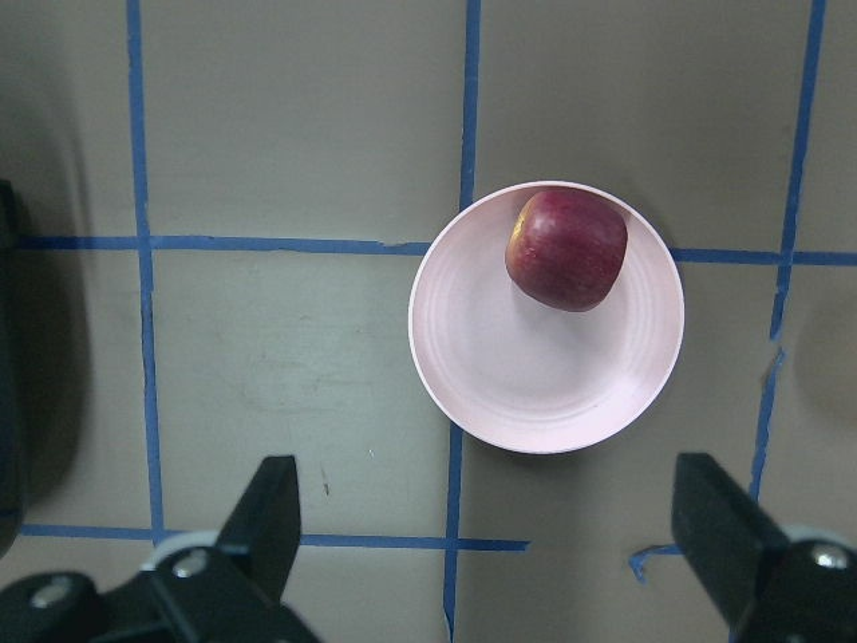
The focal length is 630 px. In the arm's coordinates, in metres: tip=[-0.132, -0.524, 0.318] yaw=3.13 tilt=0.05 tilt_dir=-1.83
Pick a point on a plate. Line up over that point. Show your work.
Plate: pixel (533, 378)
Where the gripper would land: (459, 307)
Offset right in the picture ≈ 0.057 m
Offset up in the picture ≈ -0.056 m
Picture right, in the arm's axes = (cos(yaw), sin(yaw)) = (cos(3.13), sin(3.13)) = (-1.000, 0.012)
Picture up, in the arm's axes = (-sin(yaw), cos(yaw)) = (-0.012, -1.000)
Move = offset right · picture right + offset up · picture up = 0.057 · (-1.000, 0.012) + (-0.056) · (-0.012, -1.000) = (-0.056, 0.057) m
Target = tip + move = (-0.132, -0.524) + (-0.056, 0.057) = (-0.188, -0.467) m
Distance to move = √((-0.056)² + 0.057²) = 0.080 m
Lined up before moving (within 0.02 m)? 0.080 ≥ 0.02, so no
